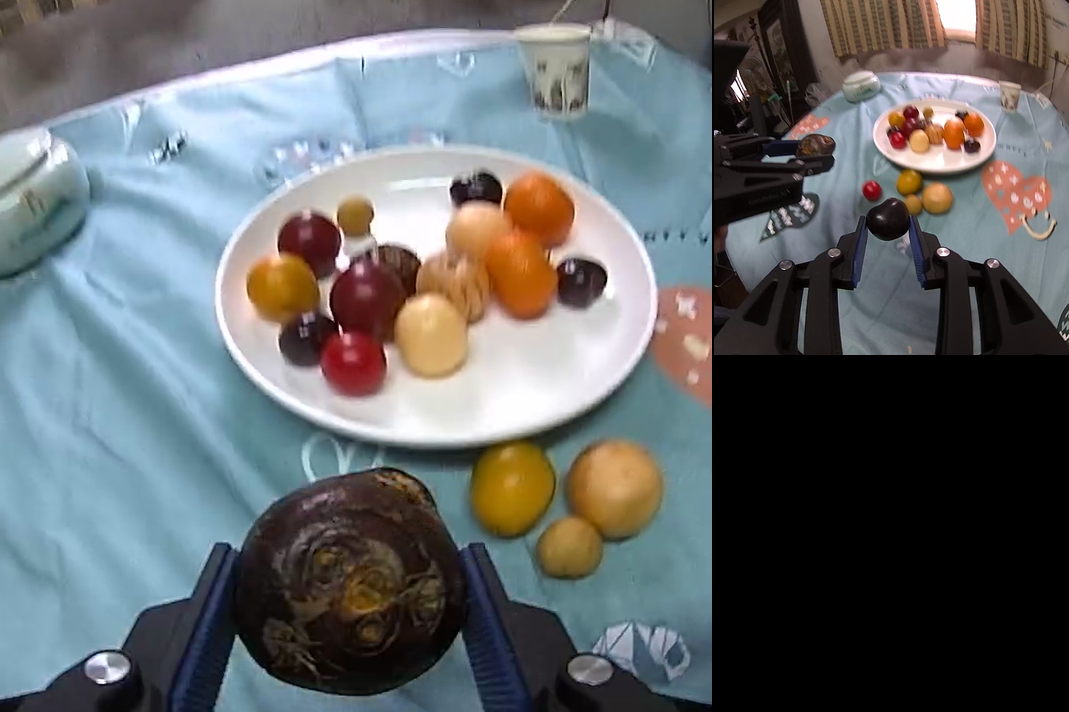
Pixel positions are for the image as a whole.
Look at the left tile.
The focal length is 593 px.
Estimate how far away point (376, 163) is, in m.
0.402
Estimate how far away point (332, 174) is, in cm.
39.7
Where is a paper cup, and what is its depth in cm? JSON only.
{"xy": [556, 70], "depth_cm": 43.4}
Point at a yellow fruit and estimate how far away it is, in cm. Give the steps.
Pixel: (513, 489)
Endpoints: (513, 443), (513, 538)
Span in pixels = 538 - 443 = 95 px
Physical span ≈ 4.2 cm
Depth = focal length * physical span / span in pixels = 593 * 4.2 / 95 = 26.2 cm
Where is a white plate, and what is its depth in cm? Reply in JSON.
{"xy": [578, 373], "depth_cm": 29.6}
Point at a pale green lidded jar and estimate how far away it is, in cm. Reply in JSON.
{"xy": [15, 205], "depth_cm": 38.8}
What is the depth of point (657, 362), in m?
0.303
